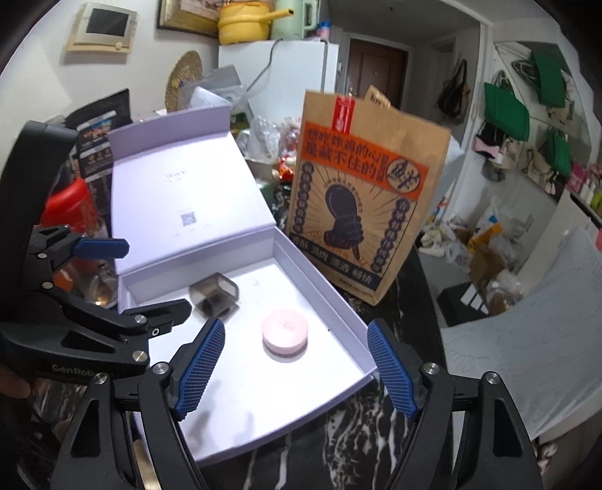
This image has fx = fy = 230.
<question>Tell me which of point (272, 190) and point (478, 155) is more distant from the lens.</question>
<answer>point (478, 155)</answer>
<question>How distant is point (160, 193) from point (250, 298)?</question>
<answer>It comes to 19.6 centimetres.</answer>
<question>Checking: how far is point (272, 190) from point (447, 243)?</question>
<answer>I'd say 171.5 centimetres.</answer>
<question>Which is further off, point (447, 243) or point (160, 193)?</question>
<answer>Point (447, 243) lies farther out.</answer>
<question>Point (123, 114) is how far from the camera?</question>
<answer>Somewhere near 25.3 centimetres.</answer>
